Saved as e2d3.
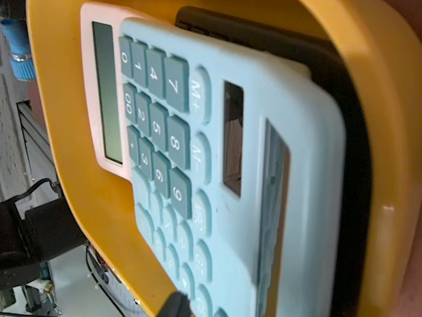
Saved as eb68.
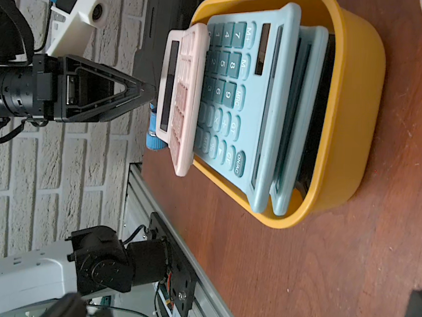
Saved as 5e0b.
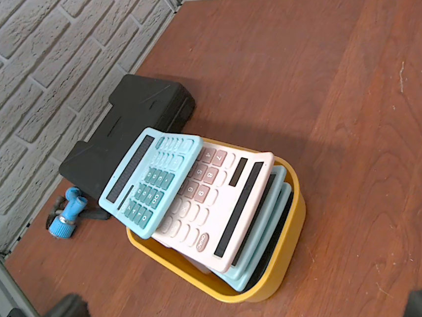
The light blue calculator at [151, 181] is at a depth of 16 inches.
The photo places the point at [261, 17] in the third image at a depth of 26 inches.
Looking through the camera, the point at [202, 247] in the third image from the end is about 5 inches away.
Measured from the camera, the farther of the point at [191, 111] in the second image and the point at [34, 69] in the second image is the point at [34, 69] in the second image.
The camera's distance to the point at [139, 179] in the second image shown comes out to 30 inches.
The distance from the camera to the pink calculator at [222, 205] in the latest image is 14 inches.
